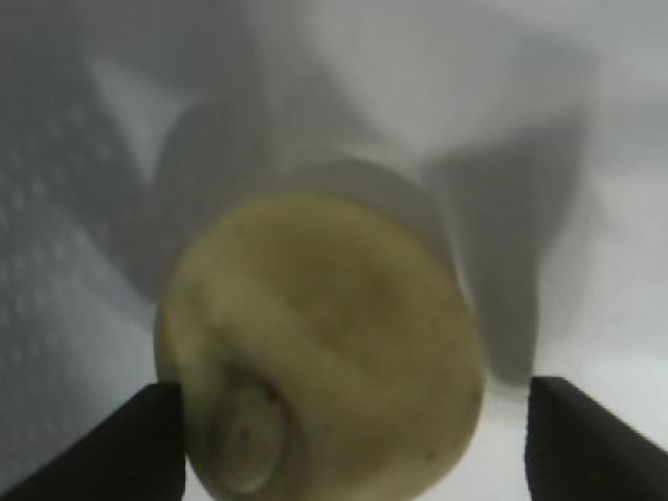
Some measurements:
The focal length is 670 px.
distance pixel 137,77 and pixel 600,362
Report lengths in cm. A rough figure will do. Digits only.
10
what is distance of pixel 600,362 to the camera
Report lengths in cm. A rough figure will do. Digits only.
12
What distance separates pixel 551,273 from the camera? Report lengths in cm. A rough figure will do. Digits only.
12
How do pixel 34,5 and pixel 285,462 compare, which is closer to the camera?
pixel 285,462
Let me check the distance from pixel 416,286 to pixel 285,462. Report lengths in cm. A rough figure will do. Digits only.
3
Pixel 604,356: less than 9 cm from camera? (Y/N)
N.
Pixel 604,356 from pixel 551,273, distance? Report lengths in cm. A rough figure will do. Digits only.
2
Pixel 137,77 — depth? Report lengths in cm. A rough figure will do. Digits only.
12
